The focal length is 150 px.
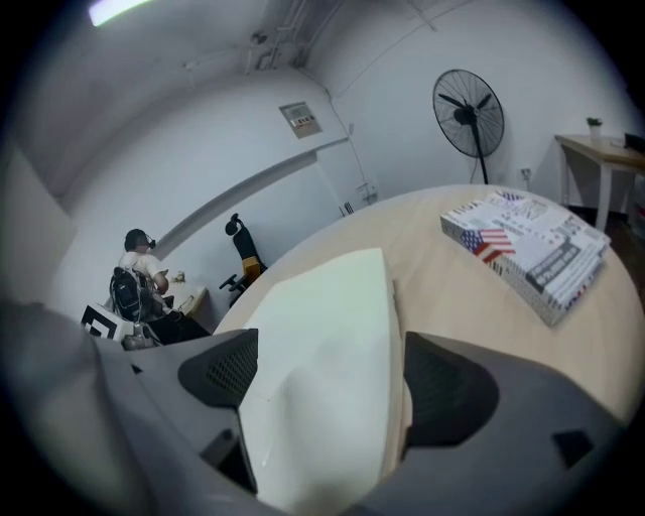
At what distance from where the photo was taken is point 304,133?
5.578 feet

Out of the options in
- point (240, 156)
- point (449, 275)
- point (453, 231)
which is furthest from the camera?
point (240, 156)

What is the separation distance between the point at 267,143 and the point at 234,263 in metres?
1.493

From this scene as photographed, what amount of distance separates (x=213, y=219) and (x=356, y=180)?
81.09 inches

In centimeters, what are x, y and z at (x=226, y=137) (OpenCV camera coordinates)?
(-110.7, -136.3, 127.2)

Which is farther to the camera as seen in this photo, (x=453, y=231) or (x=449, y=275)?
(x=453, y=231)

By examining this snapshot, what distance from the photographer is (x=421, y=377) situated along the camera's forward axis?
6.7cm

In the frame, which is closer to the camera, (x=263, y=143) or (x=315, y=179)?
(x=263, y=143)

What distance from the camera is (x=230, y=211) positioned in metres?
1.531

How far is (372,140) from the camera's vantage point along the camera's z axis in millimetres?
1805

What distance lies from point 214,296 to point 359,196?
8.141 feet

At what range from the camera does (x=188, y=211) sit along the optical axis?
123.6 cm

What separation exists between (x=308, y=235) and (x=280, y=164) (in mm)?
987

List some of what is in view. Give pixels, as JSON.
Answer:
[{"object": "panel", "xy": [334, 344]}]

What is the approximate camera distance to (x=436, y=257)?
232 mm

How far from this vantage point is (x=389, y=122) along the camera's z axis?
57.39 inches

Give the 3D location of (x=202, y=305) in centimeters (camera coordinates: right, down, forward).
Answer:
(-145.9, 57.3, 148.6)

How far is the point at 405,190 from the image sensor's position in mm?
1984
